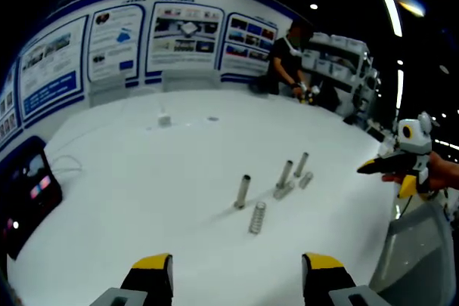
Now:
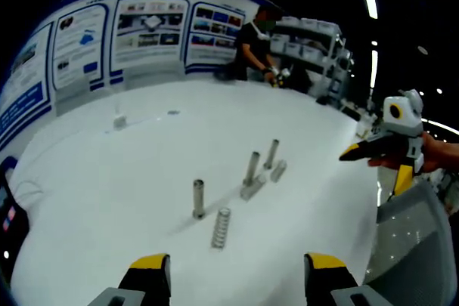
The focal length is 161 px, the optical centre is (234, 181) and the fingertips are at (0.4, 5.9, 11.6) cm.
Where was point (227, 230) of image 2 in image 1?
[262, 220]
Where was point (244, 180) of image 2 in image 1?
[277, 183]
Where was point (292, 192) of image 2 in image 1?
[316, 198]
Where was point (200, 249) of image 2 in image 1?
[238, 234]
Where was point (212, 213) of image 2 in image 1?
[250, 206]
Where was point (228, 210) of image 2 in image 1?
[264, 204]
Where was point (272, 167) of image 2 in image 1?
[300, 176]
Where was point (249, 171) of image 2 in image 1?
[282, 177]
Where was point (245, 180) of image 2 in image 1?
[278, 184]
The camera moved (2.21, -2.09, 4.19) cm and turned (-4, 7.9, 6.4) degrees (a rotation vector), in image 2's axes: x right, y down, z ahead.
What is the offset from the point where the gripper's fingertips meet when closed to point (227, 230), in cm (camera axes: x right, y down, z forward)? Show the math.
In image 1: (262, 220)
Lens distortion: small
Corrected for the turn = (262, 220) rotated by (4, -7.9, -6.4) degrees = (243, 206)
Shift in y = 206 - 230 = -24 px
Pixels from centre = 206 - 181 = 25 px
Depth = (focal length * move down - pixels from centre * move ahead) / shift = (161 * (-2.09) - 25 * 4.19) / (-24) = (-336.49 - 104.75) / (-24) = -441.24 / (-24) = 18.4 cm
Right of the camera ≈ -0.9 cm
Down from the camera ≈ 5.8 cm
Offset = (right, down, depth) - fingertips = (-0.9, 5.8, 18.4) - (0.4, 5.9, 11.6) = (-1.3, -0.1, 6.8) cm
Would the fingertips close on that exact spot? no
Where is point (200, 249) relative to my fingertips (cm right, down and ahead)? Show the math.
In image 1: (238, 234)
Lens distortion: too large to triangulate
Estimated depth ≈ 16.7 cm
Right of the camera ≈ -3.9 cm
Down from the camera ≈ 7.7 cm
Offset = (right, down, depth) - fingertips = (-3.9, 7.7, 16.7) - (0.4, 5.9, 11.6) = (-4.3, 1.8, 5.1) cm
Would the fingertips close on that exact spot? no
